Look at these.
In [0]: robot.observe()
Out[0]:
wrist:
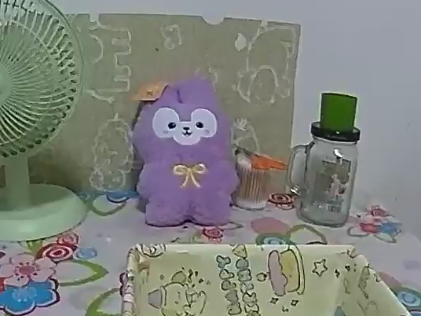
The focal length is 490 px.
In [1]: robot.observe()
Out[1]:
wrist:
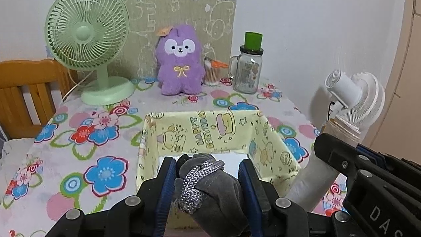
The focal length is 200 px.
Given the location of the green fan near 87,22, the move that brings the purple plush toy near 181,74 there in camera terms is 18.8 cm left, 8.9 cm up and 19.9 cm back.
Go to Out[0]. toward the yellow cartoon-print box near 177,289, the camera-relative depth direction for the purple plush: closer
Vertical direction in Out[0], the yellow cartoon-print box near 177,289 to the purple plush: up.
